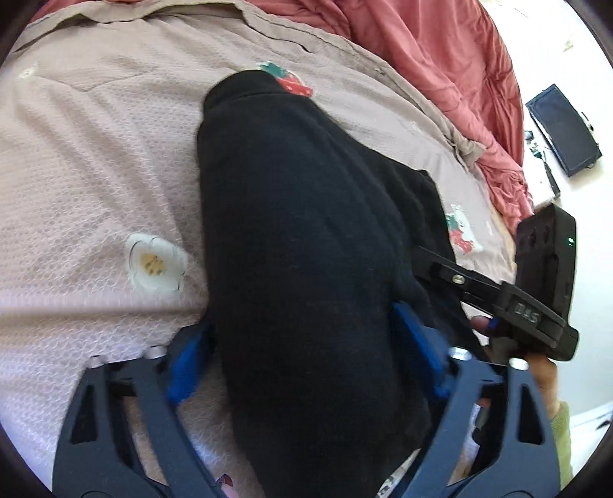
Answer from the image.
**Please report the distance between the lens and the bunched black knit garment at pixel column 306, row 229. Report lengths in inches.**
~3.4 in

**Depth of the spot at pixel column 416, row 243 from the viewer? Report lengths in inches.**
~6.0 in

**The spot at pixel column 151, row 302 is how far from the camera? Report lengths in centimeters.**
~8.9 cm

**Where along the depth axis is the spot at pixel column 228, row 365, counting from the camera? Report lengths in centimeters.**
~8.2 cm

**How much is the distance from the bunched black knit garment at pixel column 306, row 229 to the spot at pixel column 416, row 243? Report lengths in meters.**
~0.103 m

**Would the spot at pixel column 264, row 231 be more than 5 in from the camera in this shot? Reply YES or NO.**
NO

